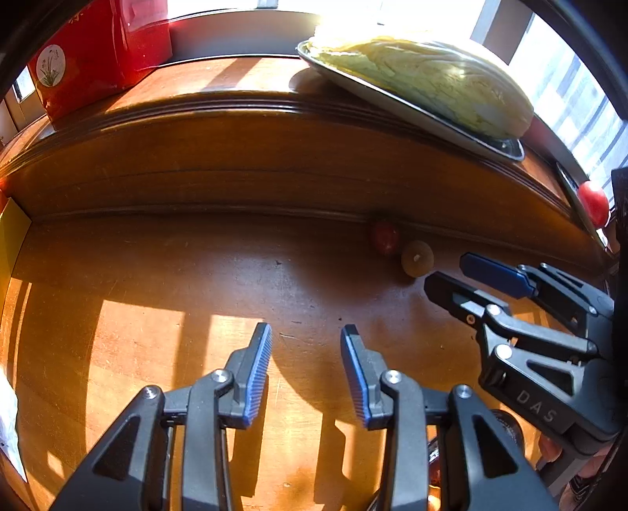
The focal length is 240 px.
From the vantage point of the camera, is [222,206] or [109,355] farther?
[222,206]

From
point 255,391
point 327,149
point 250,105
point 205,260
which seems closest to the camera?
point 255,391

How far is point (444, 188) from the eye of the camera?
0.155 metres

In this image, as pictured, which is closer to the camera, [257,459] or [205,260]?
[257,459]

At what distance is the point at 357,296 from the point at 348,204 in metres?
0.070

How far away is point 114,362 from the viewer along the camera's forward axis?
0.121m

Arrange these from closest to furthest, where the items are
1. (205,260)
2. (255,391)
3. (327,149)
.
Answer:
(255,391)
(327,149)
(205,260)

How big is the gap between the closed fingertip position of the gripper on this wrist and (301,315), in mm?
25

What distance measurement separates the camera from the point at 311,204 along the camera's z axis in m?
0.180

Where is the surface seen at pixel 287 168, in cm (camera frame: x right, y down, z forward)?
(-1.0, -6.6, 14.8)

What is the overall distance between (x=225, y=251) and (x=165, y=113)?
106 millimetres

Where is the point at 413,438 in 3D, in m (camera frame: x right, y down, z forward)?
(0.029, 0.046, 0.048)

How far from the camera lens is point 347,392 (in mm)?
137

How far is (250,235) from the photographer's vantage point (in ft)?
0.578

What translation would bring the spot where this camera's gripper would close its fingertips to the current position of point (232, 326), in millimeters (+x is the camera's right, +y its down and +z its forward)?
(-45, 2, 16)

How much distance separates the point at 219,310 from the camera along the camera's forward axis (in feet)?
0.491

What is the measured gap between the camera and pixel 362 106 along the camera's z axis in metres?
0.114

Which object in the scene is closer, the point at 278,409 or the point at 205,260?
the point at 278,409

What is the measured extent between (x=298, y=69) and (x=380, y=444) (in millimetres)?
266

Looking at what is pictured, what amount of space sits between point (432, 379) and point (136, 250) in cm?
24.8

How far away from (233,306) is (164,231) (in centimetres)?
8.7

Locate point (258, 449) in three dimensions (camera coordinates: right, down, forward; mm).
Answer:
(-28, 110, 114)

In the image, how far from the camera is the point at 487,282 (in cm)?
12.8

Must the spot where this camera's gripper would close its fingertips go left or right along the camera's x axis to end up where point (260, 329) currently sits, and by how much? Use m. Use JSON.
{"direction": "left", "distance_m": 0.021}

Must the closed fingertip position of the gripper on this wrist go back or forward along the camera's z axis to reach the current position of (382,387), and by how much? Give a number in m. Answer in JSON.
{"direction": "back", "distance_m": 0.057}

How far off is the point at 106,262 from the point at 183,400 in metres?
0.154

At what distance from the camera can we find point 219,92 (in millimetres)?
105
